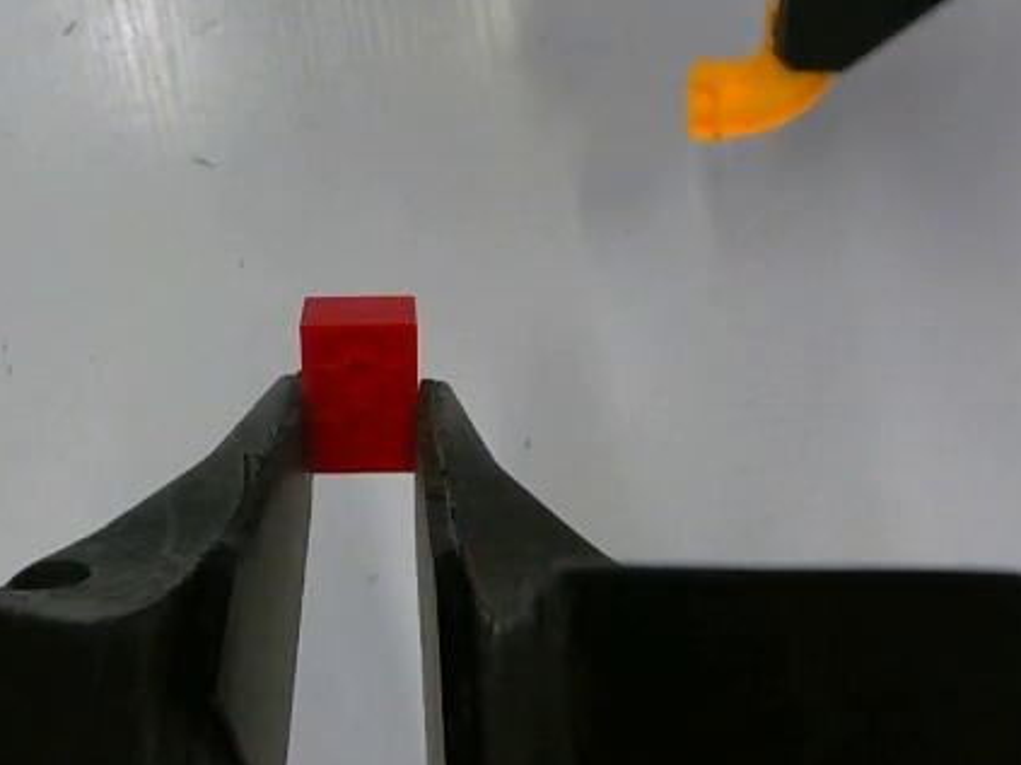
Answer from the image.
Q: Not the length, the width: how wide is the red lego at (360,336)? Answer in centimetres.
A: about 1.6 cm
Q: I need to know which is nearer the camera, the red lego at (360,336) or the curved orange lego at (742,95).
A: the red lego
Q: What's the span of the red lego at (360,336) along its longest direction? Answer in centimetres.
A: about 2.5 cm
Q: How far is the red lego at (360,336) from the curved orange lego at (742,95)? Answer in centimetres.
A: about 12.0 cm
